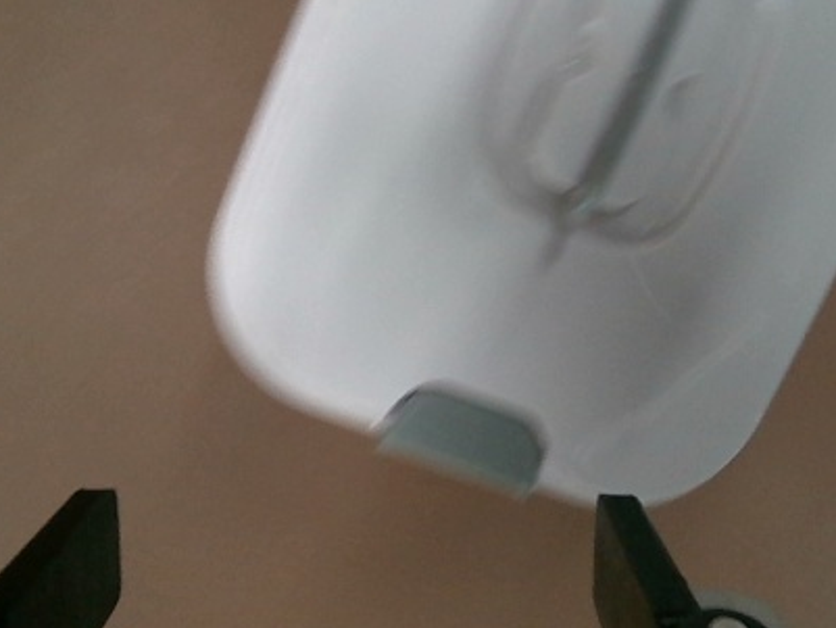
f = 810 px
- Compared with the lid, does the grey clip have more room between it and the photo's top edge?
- yes
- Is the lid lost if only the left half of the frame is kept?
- yes
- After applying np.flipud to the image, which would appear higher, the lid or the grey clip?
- the grey clip
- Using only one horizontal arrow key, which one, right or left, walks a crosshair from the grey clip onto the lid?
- right
